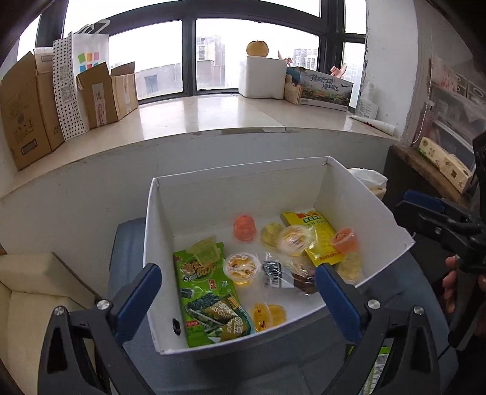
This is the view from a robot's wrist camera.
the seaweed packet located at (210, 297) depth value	0.210 metres
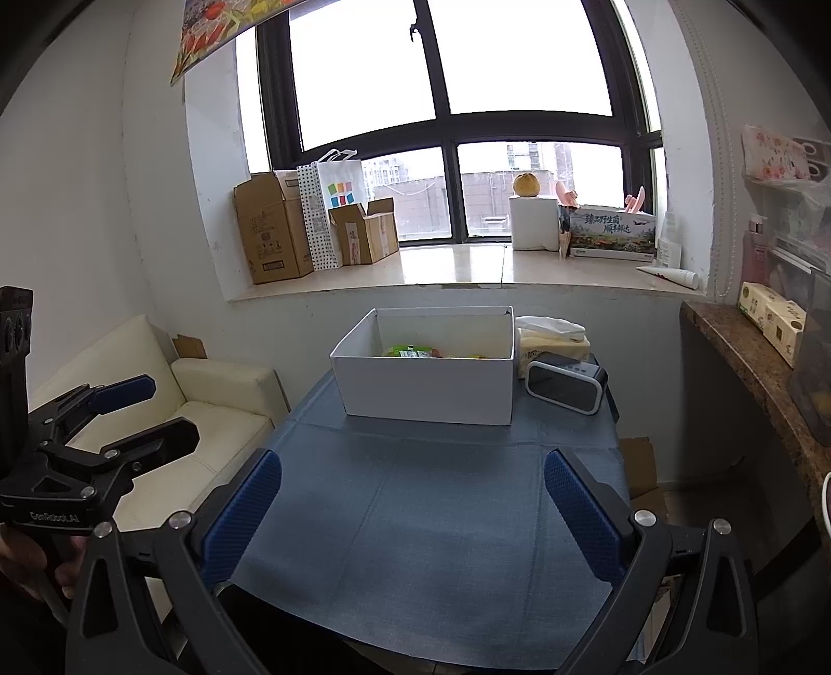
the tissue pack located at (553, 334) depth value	0.514 metres
